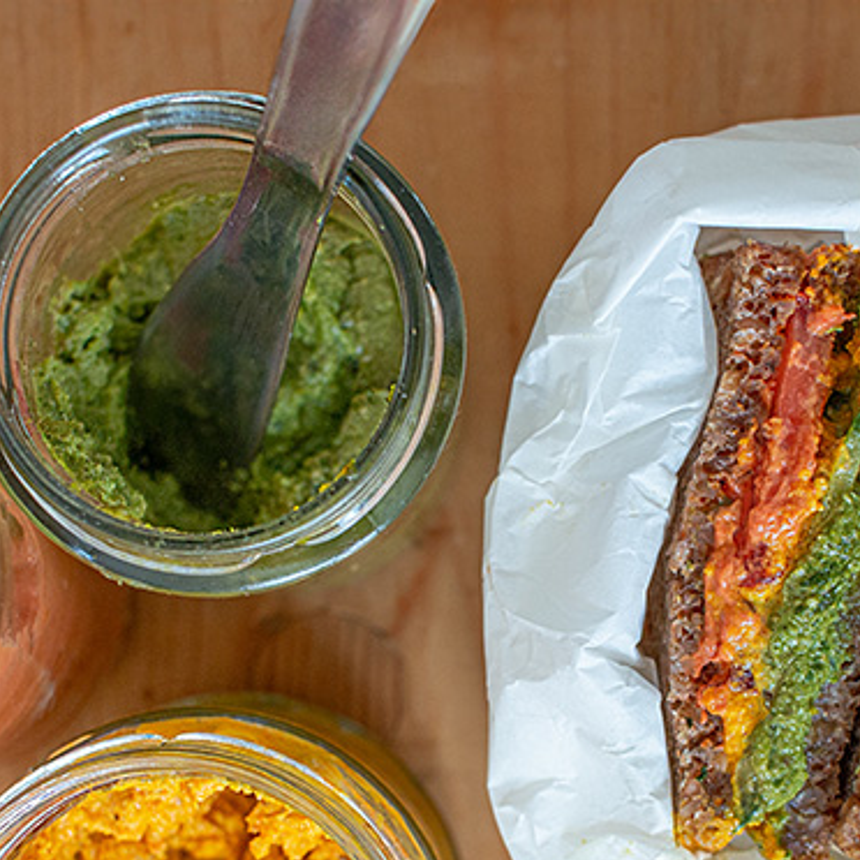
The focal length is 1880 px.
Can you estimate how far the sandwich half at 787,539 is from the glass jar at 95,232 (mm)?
roughly 126 millimeters
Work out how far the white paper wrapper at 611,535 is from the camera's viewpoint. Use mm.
It's roughly 316 millimeters from the lens.
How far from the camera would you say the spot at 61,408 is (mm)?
It's about 311 millimeters away.
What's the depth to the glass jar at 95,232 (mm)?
Close to 314 millimeters.
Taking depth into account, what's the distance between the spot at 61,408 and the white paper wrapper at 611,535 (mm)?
Around 94 millimeters, point to point.
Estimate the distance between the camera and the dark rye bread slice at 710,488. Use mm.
I'd say 313 millimeters.
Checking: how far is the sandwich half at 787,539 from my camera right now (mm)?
Depth: 310 millimeters.
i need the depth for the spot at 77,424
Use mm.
About 311 millimeters.
